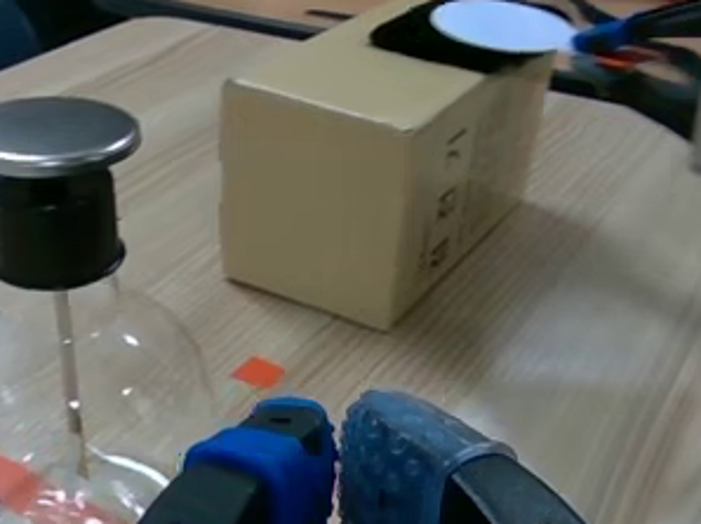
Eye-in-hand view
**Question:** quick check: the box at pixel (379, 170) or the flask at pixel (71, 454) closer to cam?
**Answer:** the flask

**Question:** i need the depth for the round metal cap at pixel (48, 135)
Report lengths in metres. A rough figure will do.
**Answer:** approximately 0.24 m

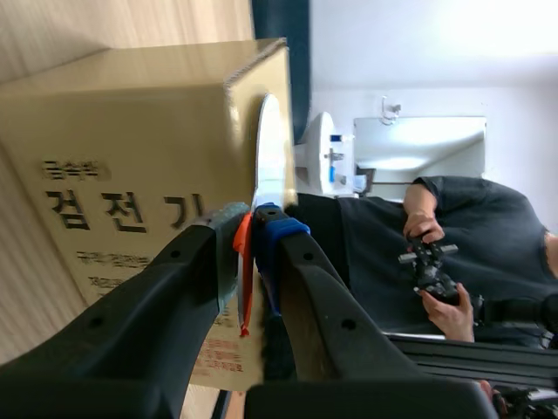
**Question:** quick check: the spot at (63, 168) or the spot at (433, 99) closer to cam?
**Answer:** the spot at (63, 168)

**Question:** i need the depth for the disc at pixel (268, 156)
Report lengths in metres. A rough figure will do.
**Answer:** approximately 0.13 m

